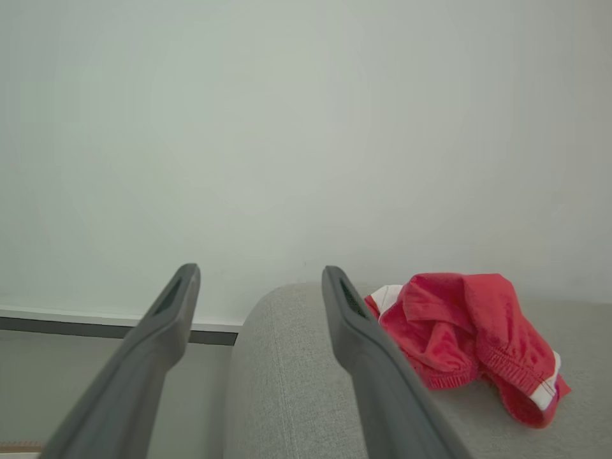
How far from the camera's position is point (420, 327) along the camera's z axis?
0.29 metres

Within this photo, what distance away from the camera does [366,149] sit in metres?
0.66

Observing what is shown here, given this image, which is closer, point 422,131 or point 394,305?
point 394,305

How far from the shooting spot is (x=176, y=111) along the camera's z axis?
558 millimetres

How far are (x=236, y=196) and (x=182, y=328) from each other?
575mm

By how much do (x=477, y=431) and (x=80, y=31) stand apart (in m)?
0.75

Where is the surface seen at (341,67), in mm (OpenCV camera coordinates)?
(61, -290, 591)

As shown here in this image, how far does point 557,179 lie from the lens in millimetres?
763

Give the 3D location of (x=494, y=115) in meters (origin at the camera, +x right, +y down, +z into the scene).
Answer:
(0.373, -0.227, 0.679)

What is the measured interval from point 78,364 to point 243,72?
70.3 centimetres

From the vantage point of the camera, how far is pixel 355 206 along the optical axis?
69.9 cm

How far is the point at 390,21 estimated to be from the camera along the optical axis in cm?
57.9

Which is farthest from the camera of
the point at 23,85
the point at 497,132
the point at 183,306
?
the point at 497,132

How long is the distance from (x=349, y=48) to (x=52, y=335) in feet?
2.96

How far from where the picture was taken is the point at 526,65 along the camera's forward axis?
65.2 centimetres

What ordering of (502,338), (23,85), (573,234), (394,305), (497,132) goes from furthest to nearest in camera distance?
(573,234)
(497,132)
(23,85)
(394,305)
(502,338)

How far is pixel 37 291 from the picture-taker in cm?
61.8

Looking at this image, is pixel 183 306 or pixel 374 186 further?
pixel 374 186

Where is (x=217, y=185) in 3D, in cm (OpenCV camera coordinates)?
(-18.1, -8.9, 62.1)

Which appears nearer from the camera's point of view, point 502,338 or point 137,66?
point 502,338

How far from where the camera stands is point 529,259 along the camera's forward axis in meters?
0.84

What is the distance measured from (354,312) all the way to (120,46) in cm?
62.5

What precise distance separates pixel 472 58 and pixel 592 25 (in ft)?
0.81
